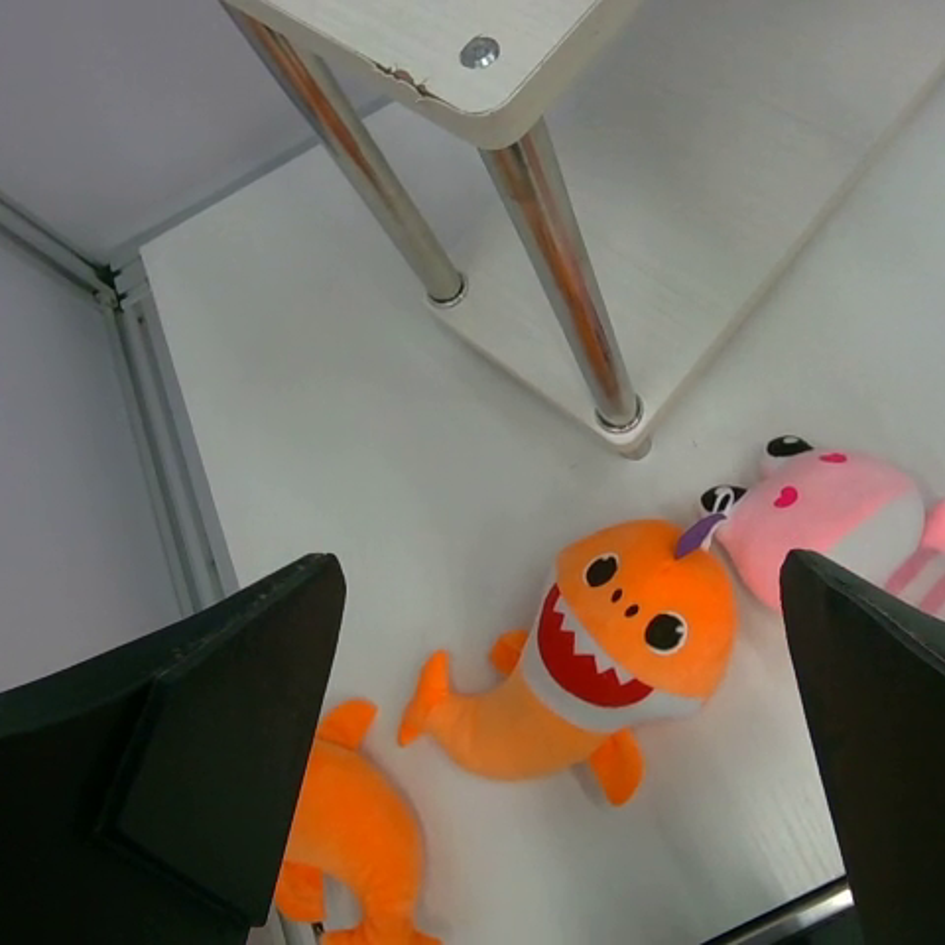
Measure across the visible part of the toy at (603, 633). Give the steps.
Physical size ≈ 18.5 cm
Opposite edges: (491, 777), (682, 533)
Size in the image = sqrt((682 - 491)^2 + (777 - 533)^2) = 310 px
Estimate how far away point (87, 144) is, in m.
0.639
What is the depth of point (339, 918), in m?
0.454
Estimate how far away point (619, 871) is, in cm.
46.3
